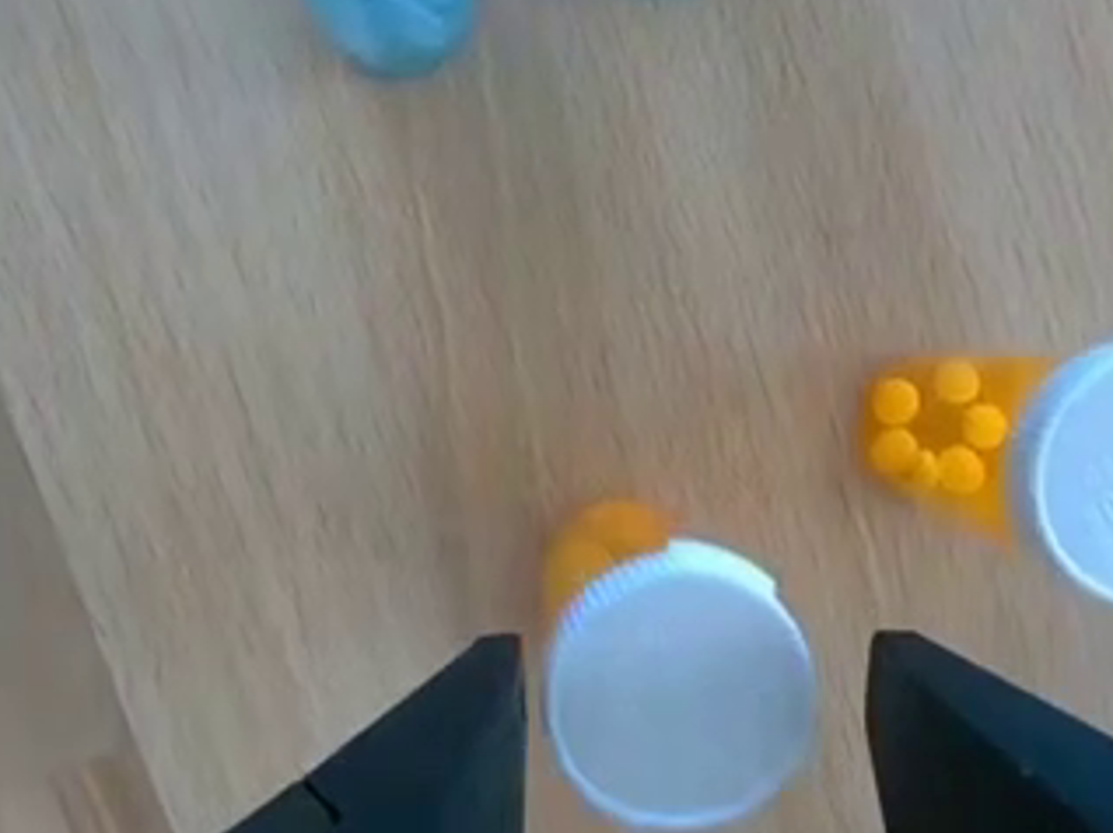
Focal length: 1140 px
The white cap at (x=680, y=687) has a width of 0.025 m.
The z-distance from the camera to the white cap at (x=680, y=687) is 0.108 m.
